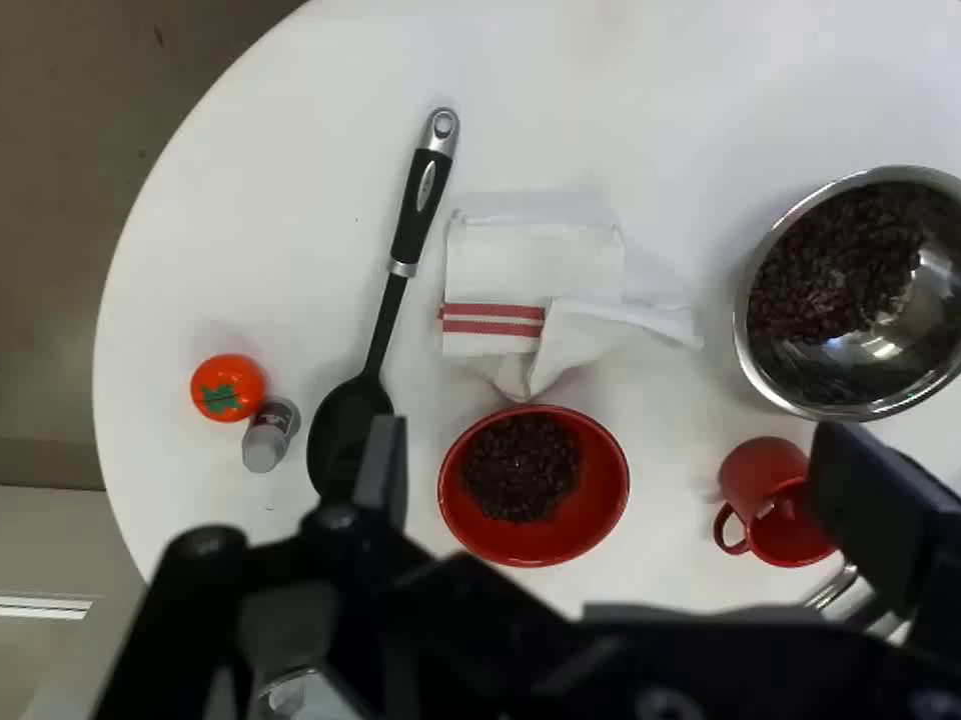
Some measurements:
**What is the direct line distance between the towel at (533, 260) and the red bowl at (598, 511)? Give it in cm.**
Estimated: 21.4 cm.

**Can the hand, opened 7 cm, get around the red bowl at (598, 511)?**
No

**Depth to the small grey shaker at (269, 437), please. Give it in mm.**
About 596 mm.

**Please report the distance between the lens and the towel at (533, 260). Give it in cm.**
The towel at (533, 260) sits about 55.0 cm away.

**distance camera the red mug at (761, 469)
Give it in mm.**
Depth: 581 mm.

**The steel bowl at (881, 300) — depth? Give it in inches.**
The steel bowl at (881, 300) sits about 22.3 in away.

